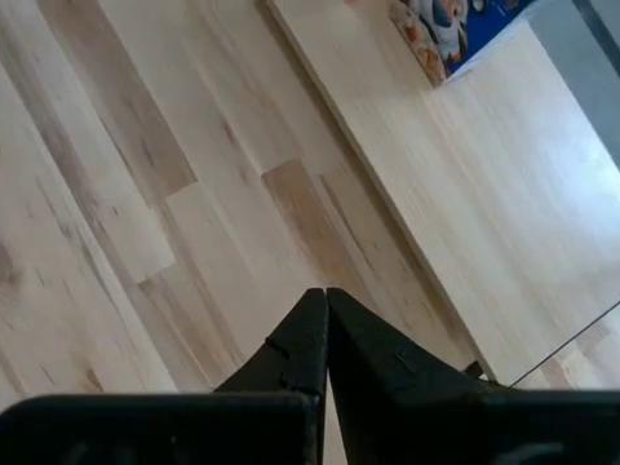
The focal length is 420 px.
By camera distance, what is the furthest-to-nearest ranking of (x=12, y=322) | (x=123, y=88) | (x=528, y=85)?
(x=528, y=85), (x=123, y=88), (x=12, y=322)

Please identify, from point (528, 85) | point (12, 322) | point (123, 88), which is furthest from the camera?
point (528, 85)

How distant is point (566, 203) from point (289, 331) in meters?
0.349

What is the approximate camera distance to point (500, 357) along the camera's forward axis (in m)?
0.317

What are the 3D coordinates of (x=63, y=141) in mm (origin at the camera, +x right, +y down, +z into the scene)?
(-191, -70, 314)

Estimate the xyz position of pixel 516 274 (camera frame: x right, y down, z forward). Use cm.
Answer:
(15.8, 3.2, 33.0)

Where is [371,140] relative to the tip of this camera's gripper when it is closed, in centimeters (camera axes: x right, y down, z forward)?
(4.1, -8.9, 21.2)

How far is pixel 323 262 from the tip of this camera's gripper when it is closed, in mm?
236

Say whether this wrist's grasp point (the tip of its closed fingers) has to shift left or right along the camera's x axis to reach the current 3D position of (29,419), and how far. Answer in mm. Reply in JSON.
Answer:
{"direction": "left", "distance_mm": 28}

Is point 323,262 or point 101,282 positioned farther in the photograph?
point 323,262

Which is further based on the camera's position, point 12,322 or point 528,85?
point 528,85

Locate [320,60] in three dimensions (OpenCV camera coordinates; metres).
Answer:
(0.008, -0.132, 0.323)

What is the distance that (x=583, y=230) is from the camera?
0.351 m

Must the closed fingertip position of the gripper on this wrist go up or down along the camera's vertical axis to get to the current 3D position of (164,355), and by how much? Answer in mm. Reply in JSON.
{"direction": "down", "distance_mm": 73}

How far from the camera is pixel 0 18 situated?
0.317 metres

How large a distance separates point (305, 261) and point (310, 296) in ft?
0.799

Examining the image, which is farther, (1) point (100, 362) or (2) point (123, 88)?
(2) point (123, 88)

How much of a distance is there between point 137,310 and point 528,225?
310mm

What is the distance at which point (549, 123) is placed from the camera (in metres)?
0.361

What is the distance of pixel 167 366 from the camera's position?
0.305 m

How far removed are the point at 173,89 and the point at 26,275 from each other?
0.598 ft

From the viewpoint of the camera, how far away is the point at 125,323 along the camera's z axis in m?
0.303

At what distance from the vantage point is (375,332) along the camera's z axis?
0.079 meters

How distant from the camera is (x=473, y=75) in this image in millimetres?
350

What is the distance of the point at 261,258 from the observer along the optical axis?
0.334 meters

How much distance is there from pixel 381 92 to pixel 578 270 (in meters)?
0.211

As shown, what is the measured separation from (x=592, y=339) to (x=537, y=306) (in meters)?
0.111
